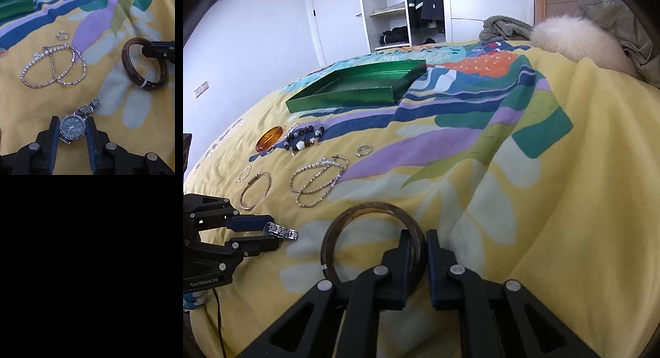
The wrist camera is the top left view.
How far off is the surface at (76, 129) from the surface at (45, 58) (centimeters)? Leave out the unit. 10.7
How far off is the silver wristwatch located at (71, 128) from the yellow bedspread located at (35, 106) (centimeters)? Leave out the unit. 5.2
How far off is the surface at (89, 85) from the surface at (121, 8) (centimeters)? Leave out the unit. 19.3
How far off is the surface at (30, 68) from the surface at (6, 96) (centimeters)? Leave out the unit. 4.7
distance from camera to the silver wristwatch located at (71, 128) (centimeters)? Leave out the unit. 10.5
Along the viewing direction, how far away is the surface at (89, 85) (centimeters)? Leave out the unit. 15.4
